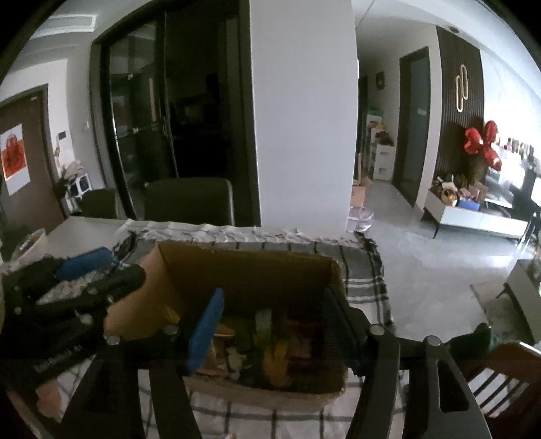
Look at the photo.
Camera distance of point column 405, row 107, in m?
2.21 m.
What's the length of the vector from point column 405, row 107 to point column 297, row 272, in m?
3.34 m.
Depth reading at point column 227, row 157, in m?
1.44 m.
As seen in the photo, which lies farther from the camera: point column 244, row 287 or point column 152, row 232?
Point column 152, row 232.
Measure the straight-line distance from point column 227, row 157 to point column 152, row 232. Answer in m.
1.04 m.
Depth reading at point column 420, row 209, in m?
2.02 m.
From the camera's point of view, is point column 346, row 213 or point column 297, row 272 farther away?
Point column 346, row 213.
